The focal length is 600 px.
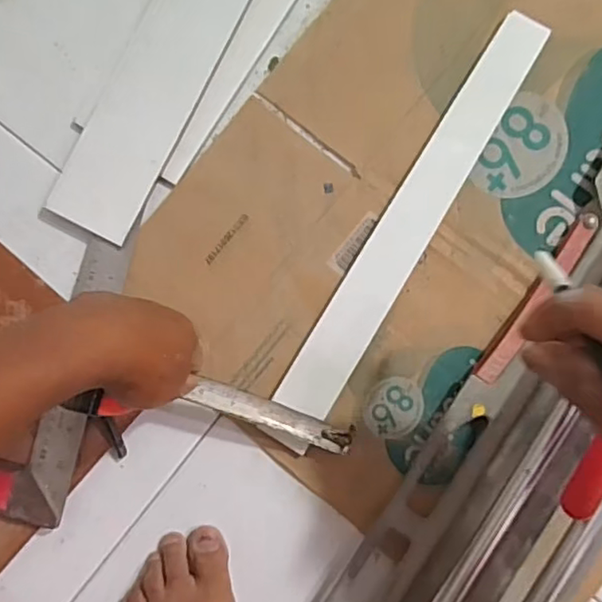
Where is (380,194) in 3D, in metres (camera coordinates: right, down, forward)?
(0.063, -0.087, 0.503)

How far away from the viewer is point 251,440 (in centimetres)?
48.6

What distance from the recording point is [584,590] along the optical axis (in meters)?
0.478

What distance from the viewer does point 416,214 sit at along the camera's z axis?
0.497m

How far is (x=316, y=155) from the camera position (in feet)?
1.678

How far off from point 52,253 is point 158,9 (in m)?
0.231

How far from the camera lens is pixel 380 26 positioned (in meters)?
0.522

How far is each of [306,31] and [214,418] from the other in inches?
13.28

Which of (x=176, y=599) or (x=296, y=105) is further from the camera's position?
(x=296, y=105)

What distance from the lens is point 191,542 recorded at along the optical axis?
1.542 feet

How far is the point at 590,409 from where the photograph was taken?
30.4 cm

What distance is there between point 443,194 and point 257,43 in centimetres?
20.3

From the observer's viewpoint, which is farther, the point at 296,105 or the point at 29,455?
the point at 296,105

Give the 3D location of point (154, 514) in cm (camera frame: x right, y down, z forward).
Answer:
(-12.2, 17.6, 48.5)

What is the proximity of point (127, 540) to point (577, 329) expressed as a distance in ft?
1.232

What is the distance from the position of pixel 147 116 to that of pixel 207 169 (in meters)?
0.067

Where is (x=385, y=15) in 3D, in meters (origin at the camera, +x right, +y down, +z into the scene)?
(0.069, -0.242, 0.522)

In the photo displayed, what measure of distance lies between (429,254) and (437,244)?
11mm

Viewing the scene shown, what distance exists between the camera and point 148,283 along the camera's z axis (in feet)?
1.602

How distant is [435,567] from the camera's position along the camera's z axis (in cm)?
46.0
